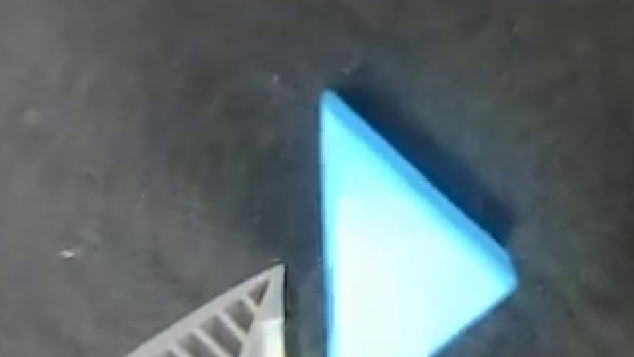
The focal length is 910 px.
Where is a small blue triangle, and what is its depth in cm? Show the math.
Pixel: (396, 255)
Edge pixels: (324, 261), (509, 255)
Span in the image = √((509 − 324)² + (261 − 255)²) = 185 px
Actual span ≈ 2.3 cm
Depth = focal length × actual span ÷ span in the image = 910 × 2.3 ÷ 185 = 11.3 cm
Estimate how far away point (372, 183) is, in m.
0.106
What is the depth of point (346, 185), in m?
0.107
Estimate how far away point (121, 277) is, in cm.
12.0
